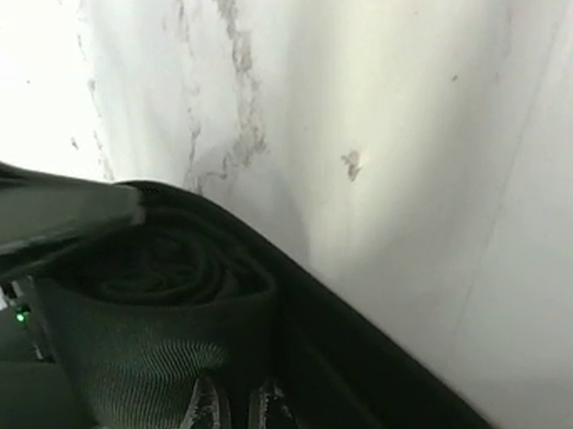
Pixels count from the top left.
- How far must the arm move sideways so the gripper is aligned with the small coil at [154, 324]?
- For the small coil at [154, 324]: 1.8 cm left.
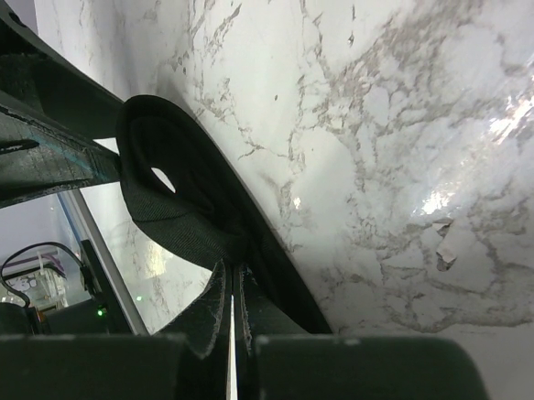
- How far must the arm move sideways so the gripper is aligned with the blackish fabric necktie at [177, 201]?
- For the blackish fabric necktie at [177, 201]: 2.3 cm left.
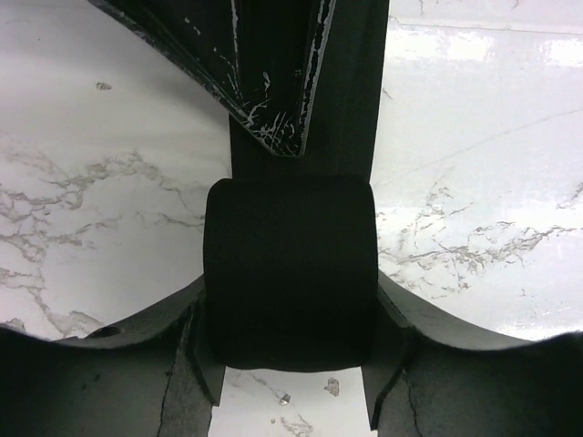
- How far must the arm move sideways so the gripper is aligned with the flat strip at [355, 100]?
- For the flat strip at [355, 100]: 2.6 cm right.
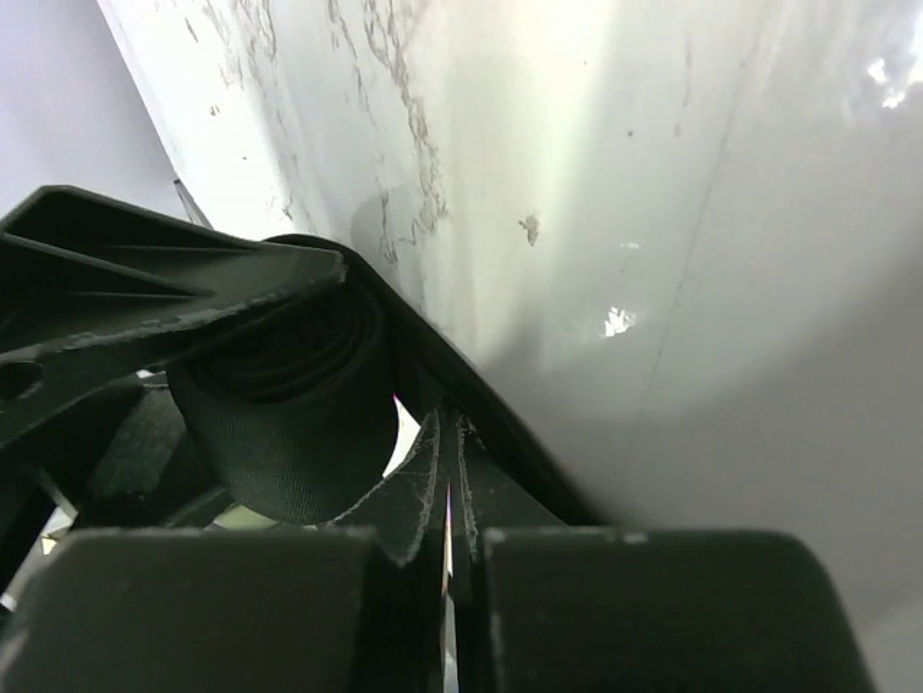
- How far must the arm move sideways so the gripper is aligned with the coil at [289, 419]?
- For the coil at [289, 419]: 3.9 cm left.
